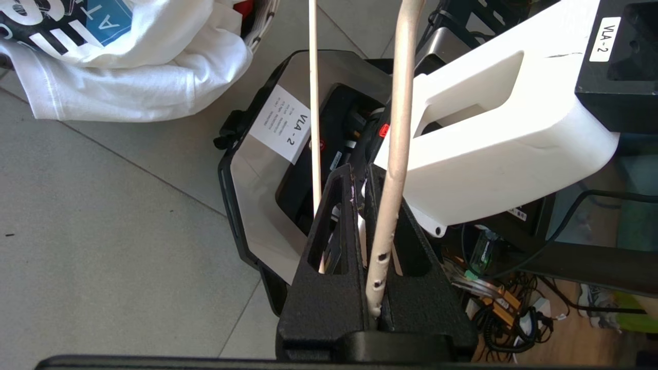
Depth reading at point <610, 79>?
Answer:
approx. 21.3 centimeters
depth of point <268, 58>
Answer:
approx. 79.8 centimeters
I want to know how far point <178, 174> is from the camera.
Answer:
approx. 69.0 centimeters
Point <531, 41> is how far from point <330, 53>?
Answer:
approx. 39.8 centimeters
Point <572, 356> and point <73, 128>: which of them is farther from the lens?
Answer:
point <572, 356>
